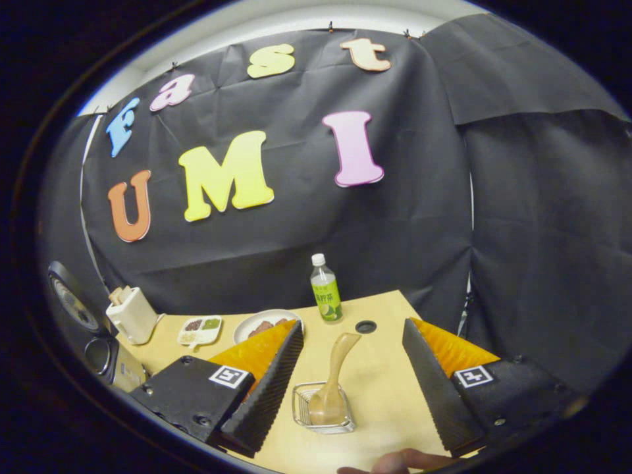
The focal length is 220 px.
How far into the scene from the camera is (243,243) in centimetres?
70.9

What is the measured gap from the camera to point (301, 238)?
0.710 metres

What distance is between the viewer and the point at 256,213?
2.286 feet

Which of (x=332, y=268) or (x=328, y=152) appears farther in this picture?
(x=332, y=268)

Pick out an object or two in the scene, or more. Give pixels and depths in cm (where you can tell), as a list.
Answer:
- small divided dish (198,331): 53.6 cm
- green bottle (326,298): 49.6 cm
- wooden table (381,388): 27.5 cm
- white box-shaped container (132,315)
- wire chopstick holder (322,414)
- wooden spoon (337,368)

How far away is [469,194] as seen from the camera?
660 millimetres

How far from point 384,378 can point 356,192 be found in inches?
24.09

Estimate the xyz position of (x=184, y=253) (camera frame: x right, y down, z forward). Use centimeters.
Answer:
(-51.6, 6.9, 69.8)

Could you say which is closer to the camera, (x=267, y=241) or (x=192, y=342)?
(x=192, y=342)

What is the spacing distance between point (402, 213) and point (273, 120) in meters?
0.607

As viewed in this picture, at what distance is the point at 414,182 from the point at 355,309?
53.2cm

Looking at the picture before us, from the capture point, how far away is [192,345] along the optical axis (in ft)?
1.510

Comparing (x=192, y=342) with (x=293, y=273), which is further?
(x=293, y=273)

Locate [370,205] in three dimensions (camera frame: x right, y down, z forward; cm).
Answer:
(18.3, -12.2, 69.5)

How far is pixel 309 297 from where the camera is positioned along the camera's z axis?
0.753 meters

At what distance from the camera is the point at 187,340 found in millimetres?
490

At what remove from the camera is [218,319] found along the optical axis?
600 millimetres

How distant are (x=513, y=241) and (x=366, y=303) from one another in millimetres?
561
